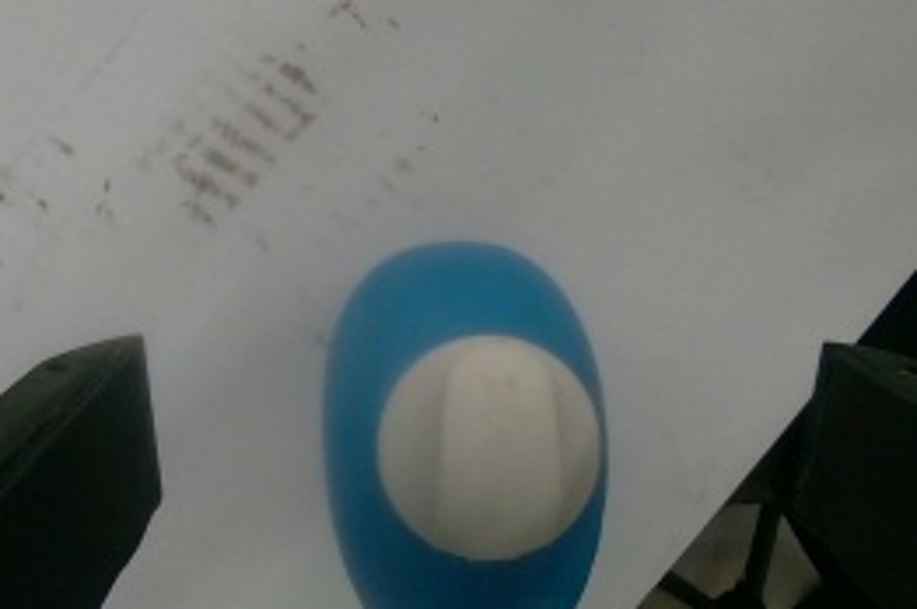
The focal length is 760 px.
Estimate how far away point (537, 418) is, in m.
0.102
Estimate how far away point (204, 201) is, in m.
0.299
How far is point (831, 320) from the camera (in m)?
0.308
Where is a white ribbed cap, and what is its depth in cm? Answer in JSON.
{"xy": [491, 442], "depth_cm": 10.2}
